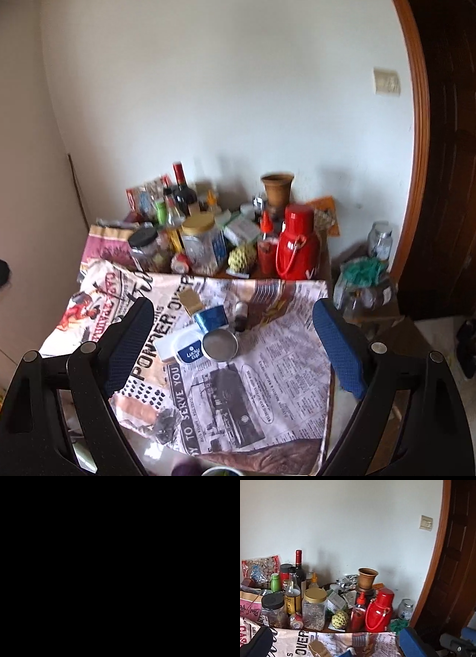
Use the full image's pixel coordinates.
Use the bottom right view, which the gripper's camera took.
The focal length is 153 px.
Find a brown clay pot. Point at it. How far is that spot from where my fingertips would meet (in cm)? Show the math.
Where the fingertips would meet: at (335, 624), depth: about 13.1 cm
Brown clay pot: at (368, 577), depth: about 61.2 cm
Forward = object depth - fingertip depth = 61.2 - 13.1 = 48.1 cm
Right of the fingertips: about 13.3 cm
Down from the fingertips: about -6.3 cm
Total distance = sqrt(forward^2 + right^2 + down^2) = sqrt(48.1^2 + 13.3^2 + (-6.3)^2) = 50.3 cm
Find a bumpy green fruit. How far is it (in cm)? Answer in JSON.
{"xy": [340, 619], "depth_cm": 61.4}
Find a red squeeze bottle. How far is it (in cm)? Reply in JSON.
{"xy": [357, 614], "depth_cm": 62.2}
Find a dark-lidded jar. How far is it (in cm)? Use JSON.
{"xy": [274, 609], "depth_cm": 51.0}
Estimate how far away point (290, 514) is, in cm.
68.9
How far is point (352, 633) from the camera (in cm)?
60.2
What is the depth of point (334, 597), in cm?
72.5
